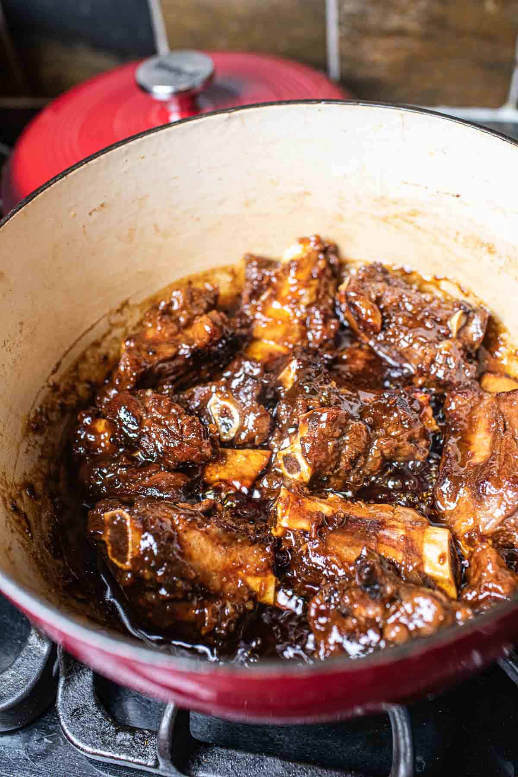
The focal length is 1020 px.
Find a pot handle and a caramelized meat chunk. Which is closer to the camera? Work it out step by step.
Pot handle: at (176, 80), depth: about 62.3 cm
Caramelized meat chunk: at (181, 563), depth: about 47.3 cm
Compare the depths: 47.3 < 62.3
Answer: caramelized meat chunk
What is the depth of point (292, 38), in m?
0.796
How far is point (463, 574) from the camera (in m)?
0.493
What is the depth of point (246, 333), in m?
0.604
